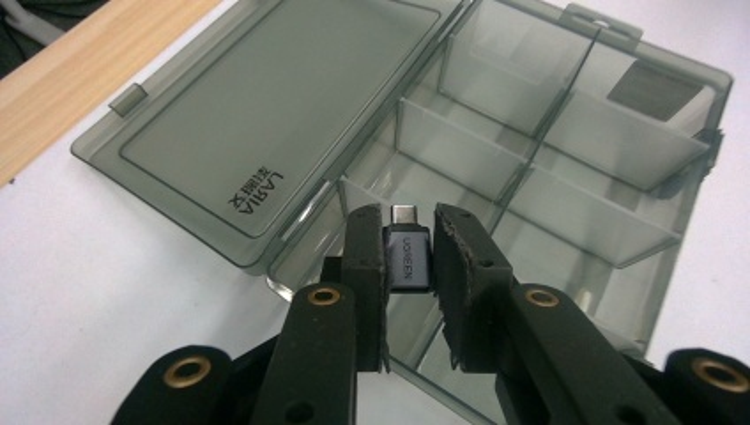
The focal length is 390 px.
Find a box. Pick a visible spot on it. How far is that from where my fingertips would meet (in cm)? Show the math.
Where the fingertips would meet: at (407, 238), depth ≈ 11.4 cm
Box: at (501, 108), depth ≈ 21.1 cm
Ahead = object depth - fingertip depth = 21.1 - 11.4 = 9.7 cm
Right of the fingertips ≈ 6.0 cm
Down from the fingertips ≈ -6.5 cm
Total distance = √(ahead² + right² + down²) = √(9.7² + 6.0² + (-6.5)²) = 13.1 cm
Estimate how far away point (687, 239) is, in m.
0.194
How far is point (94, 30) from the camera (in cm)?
28.3
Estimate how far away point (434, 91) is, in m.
0.226
